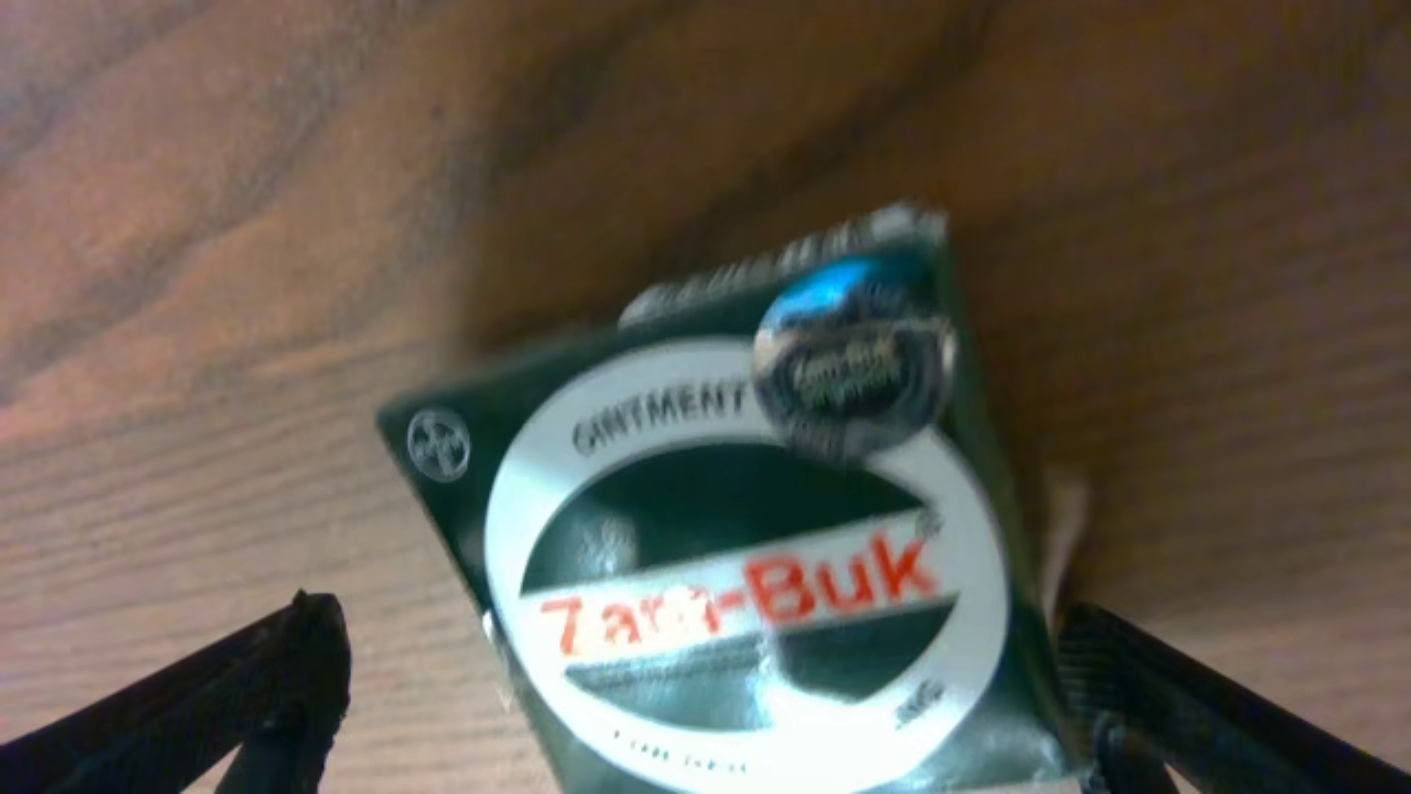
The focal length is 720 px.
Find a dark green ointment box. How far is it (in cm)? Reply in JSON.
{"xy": [713, 486], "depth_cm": 7.1}
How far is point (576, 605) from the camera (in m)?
0.079
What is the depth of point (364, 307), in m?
0.102
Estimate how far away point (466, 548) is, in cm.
8.1
